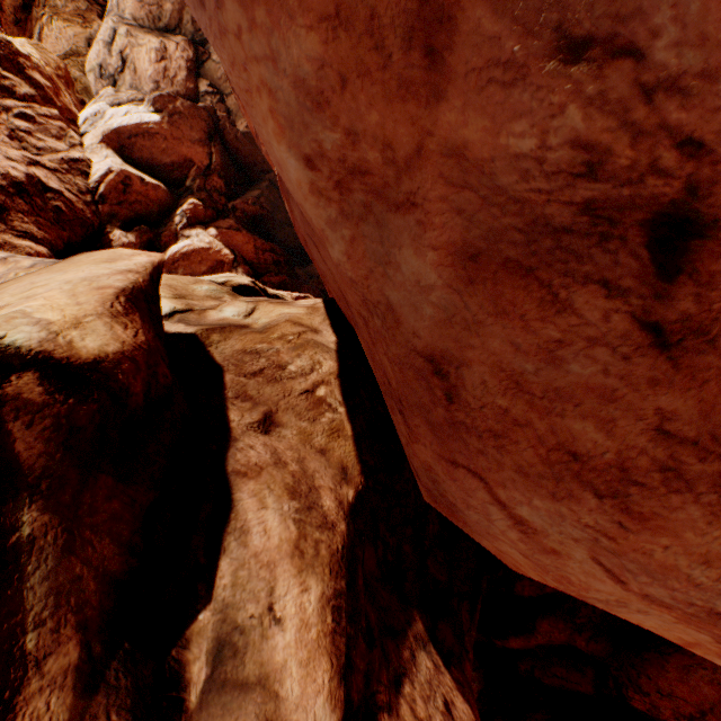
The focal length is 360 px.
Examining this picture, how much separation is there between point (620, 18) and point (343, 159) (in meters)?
2.09

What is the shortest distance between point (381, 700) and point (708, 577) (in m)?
4.27

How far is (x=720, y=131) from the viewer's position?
5.98 ft

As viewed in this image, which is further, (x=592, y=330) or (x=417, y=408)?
(x=417, y=408)

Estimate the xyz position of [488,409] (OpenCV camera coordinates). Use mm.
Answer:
(1257, 482, 3543)

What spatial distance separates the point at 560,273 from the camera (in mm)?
2734

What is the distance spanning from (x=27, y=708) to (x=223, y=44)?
567 cm

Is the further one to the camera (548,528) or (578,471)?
(548,528)

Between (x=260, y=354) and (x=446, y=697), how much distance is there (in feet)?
21.9

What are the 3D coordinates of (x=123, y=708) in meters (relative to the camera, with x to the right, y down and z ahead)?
(-2.10, 3.07, 3.19)

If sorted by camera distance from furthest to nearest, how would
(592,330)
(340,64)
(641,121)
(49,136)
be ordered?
(49,136) > (592,330) > (340,64) > (641,121)

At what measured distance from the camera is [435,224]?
9.82ft

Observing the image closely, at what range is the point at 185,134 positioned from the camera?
18875mm

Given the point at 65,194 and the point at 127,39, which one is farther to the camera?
the point at 127,39

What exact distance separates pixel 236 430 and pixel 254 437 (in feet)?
1.06

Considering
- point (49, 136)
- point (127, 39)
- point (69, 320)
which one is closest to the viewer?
point (69, 320)

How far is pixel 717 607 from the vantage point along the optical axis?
3.05m

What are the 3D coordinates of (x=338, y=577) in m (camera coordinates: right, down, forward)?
(-0.29, 2.82, 4.68)

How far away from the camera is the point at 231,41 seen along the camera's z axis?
3070 millimetres

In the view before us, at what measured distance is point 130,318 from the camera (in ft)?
14.2

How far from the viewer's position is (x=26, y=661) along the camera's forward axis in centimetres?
289

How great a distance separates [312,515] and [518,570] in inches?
108

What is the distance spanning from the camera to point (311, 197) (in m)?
3.77
